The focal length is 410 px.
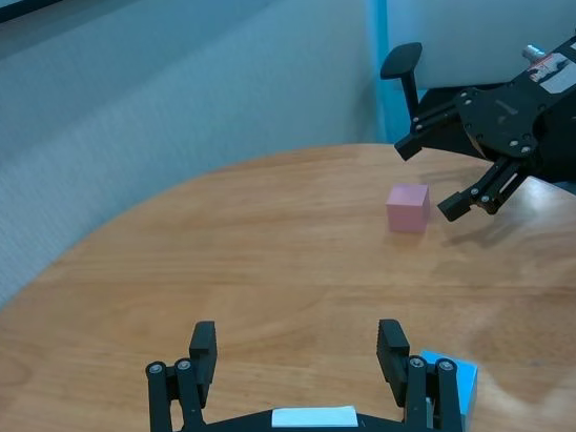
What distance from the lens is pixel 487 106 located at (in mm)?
321

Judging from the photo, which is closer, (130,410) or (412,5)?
(130,410)

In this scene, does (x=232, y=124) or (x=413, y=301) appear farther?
(x=232, y=124)

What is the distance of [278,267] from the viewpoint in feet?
1.218

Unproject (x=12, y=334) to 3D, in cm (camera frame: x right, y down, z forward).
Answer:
(-27.1, 11.7, 38.9)

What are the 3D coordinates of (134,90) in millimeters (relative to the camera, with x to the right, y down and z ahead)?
(-208, -169, 547)

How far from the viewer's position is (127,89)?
539 mm

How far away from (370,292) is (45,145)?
0.389 meters

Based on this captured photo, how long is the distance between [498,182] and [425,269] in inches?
3.31

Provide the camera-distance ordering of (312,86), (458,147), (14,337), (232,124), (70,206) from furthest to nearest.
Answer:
(458,147) → (312,86) → (232,124) → (70,206) → (14,337)

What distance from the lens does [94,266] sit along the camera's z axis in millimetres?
446

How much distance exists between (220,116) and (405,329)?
1.703 ft

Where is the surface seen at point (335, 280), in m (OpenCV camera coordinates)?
(0.039, 0.053, 0.341)

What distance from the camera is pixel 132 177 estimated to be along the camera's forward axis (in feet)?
1.844

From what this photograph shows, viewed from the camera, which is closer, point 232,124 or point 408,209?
point 408,209

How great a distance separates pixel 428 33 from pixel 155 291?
3.775 feet

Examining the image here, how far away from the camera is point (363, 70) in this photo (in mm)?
1202

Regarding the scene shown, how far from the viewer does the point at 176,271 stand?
1.319 ft

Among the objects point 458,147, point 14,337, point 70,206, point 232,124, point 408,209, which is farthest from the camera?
point 458,147

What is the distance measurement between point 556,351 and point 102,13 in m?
0.564

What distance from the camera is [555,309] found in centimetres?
27.3

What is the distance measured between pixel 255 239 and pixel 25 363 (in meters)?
0.236

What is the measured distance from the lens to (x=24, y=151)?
436 mm
